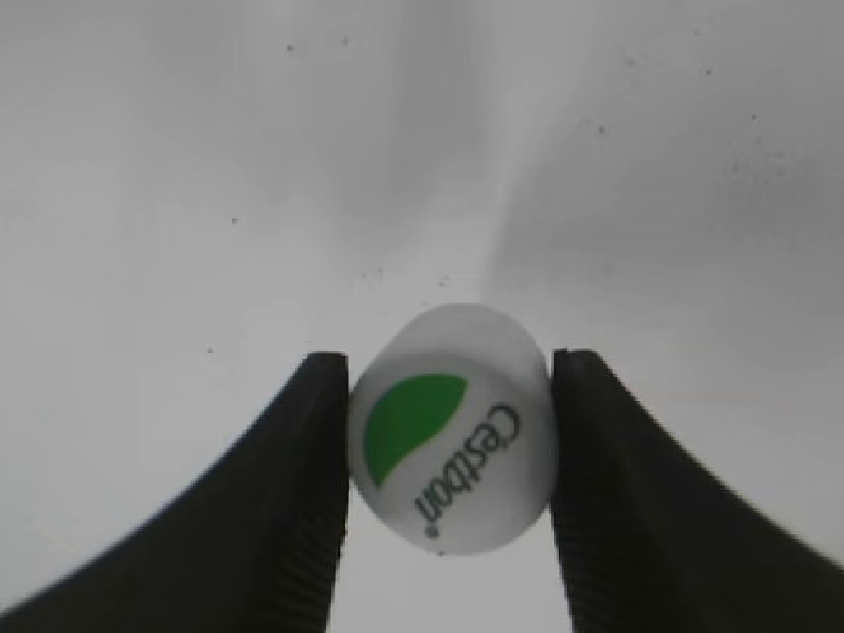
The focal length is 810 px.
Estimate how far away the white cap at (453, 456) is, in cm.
11.7
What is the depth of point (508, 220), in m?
0.145
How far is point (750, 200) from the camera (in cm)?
14.5
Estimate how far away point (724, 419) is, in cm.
15.8
